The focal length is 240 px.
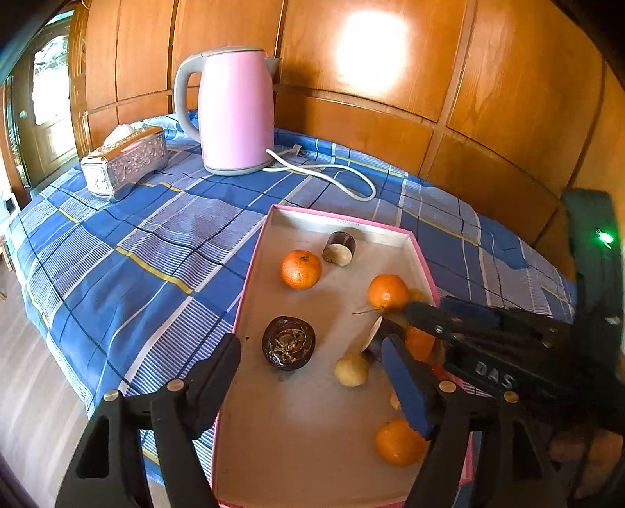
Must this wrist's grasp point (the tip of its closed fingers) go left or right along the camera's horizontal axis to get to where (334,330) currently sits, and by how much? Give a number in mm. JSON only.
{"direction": "right", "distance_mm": 22}

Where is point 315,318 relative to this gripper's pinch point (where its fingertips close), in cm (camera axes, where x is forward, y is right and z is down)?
(8.7, 0.5, 0.7)

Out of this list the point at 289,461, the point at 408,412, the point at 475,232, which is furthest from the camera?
the point at 475,232

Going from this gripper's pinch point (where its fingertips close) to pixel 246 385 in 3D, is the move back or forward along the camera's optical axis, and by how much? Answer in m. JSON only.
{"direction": "forward", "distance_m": 0.034}

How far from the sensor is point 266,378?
0.564ft

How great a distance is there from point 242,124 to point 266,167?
10.5 cm

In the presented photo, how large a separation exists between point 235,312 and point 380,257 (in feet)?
0.602

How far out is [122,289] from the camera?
202mm

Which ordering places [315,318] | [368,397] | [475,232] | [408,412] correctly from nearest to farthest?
[408,412] < [368,397] < [315,318] < [475,232]

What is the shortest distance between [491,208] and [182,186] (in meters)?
0.671

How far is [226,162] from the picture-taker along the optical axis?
1.247ft

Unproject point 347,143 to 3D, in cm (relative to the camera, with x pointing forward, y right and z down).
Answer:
(48.7, 8.4, -29.4)

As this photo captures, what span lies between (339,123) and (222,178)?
0.286 m

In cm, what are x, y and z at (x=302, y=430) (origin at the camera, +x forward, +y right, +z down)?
(14.8, -0.5, 11.5)

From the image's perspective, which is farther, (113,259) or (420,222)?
(420,222)

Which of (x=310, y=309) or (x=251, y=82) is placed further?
(x=251, y=82)

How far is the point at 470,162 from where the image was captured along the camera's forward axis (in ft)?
1.331

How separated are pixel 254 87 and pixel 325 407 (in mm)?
443

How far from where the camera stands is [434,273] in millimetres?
299

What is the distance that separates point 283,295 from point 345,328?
0.218ft

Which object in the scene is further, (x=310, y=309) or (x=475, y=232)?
(x=475, y=232)

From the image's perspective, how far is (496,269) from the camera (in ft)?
1.111

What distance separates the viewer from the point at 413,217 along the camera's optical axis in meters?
0.388

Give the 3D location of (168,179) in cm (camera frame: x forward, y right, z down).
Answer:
(37.6, -26.9, -17.6)

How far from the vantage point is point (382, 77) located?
357 millimetres

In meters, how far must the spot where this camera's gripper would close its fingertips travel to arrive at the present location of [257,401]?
0.078

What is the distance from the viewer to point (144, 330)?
175 mm
